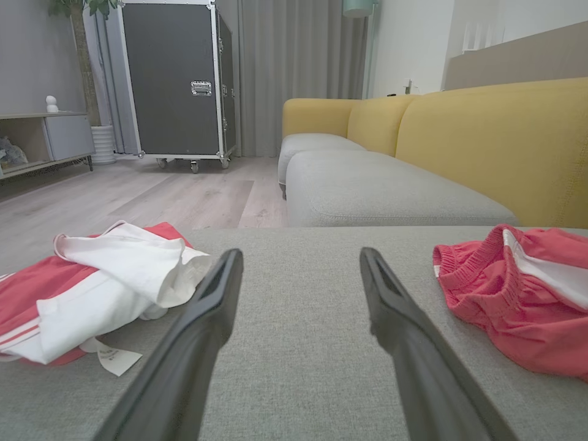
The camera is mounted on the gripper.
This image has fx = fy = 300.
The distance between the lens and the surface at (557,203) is 70 centimetres.
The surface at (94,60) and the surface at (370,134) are 305 centimetres apart.
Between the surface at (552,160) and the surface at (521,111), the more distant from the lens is the surface at (521,111).
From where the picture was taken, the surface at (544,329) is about 20 centimetres away.
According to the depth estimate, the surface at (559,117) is 70 centimetres from the camera.
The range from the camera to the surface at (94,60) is 319 centimetres.
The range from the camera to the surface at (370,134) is 212 centimetres.
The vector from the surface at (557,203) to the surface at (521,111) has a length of 29 centimetres.
